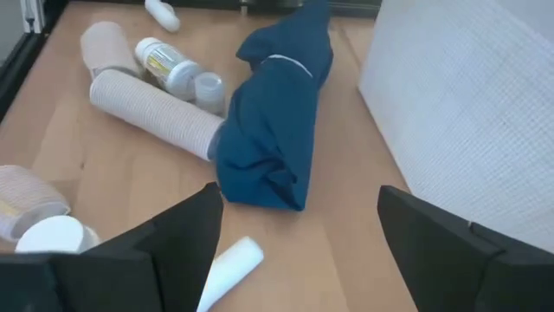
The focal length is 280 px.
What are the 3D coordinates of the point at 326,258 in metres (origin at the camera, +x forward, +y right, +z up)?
(0.263, 0.048, -0.096)

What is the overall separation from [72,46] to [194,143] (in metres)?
0.283

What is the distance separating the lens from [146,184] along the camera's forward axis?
0.281 metres

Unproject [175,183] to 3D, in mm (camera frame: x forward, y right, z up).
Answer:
(287, -103, -27)

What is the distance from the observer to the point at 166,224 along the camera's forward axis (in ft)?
0.240

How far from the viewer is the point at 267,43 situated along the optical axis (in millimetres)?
350

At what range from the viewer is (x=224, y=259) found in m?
0.230

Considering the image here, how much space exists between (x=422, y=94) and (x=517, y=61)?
0.319ft

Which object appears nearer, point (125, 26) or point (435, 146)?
point (435, 146)

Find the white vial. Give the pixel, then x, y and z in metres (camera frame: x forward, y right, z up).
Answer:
(230, 268), at (0.227, -0.037, -0.091)

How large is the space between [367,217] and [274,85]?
171 mm

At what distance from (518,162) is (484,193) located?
0.040 m

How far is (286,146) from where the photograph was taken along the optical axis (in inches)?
9.94

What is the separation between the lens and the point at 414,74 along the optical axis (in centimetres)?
29.9

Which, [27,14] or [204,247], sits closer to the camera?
[204,247]

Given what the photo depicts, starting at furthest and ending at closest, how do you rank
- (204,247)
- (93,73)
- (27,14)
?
(27,14) → (93,73) → (204,247)

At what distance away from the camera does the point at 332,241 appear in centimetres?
27.5

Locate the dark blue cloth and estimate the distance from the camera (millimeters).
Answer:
(277, 130), 256 millimeters

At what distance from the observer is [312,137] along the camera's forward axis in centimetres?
30.2
